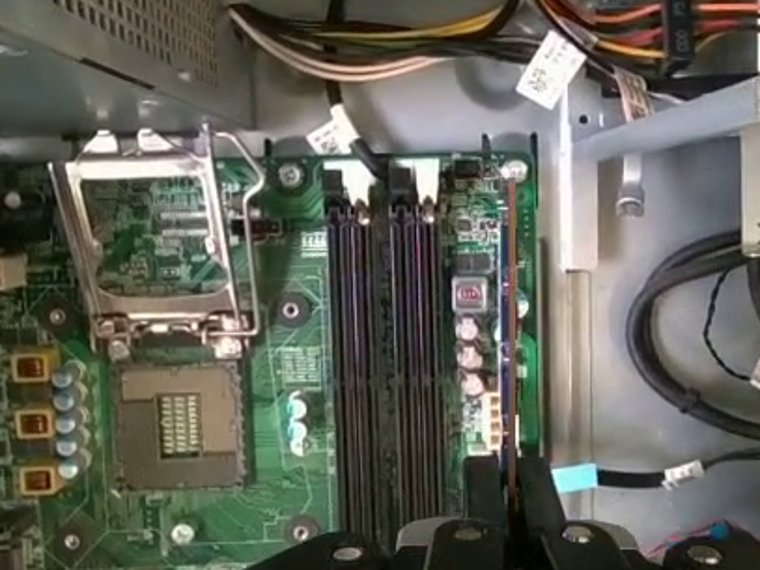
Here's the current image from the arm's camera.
Should a centred tool travel away from or towards the left side of the frame to grab the square processor socket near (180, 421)?
towards

Taking max over x of the image's centre point and the metal bracket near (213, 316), which would be picked, the centre or the object?
the centre

